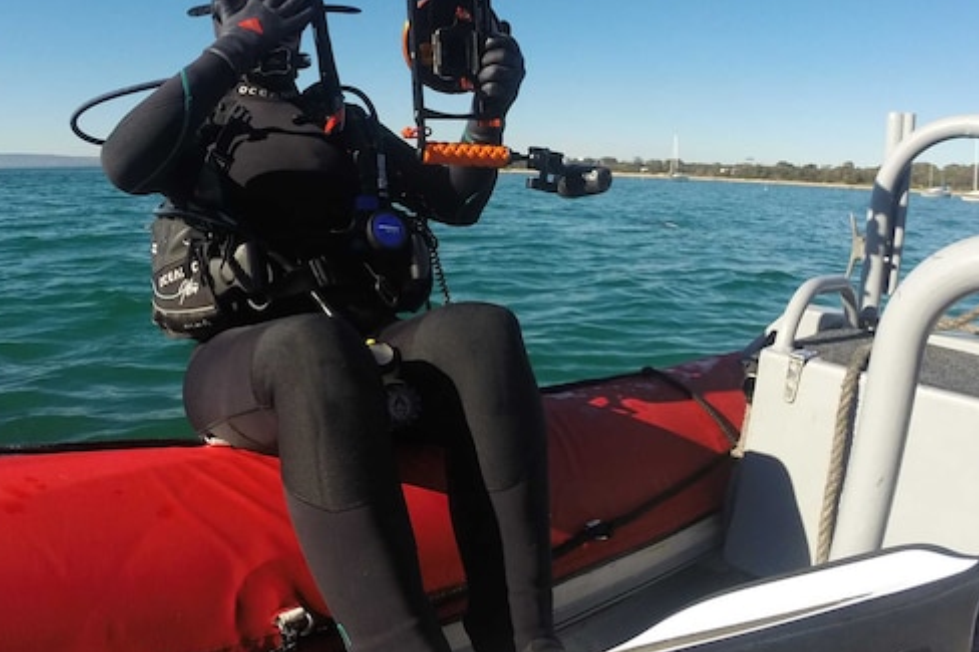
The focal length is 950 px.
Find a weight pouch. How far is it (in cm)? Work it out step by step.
Position in the image: (203, 277)
Edges: (151, 235), (251, 315)
Apparent size = √((251 − 151)² + (315 − 235)²) = 128 px
Physical size ≈ 19.6 cm
Depth = focal length × physical size ÷ apparent size = 950 × 19.6 ÷ 128 = 145.5 cm
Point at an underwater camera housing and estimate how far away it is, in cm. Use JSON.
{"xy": [464, 43], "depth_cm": 150.3}
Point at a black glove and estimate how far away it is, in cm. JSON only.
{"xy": [265, 21], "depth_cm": 146.8}
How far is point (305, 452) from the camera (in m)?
1.097
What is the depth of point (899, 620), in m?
0.755
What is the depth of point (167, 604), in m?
1.147
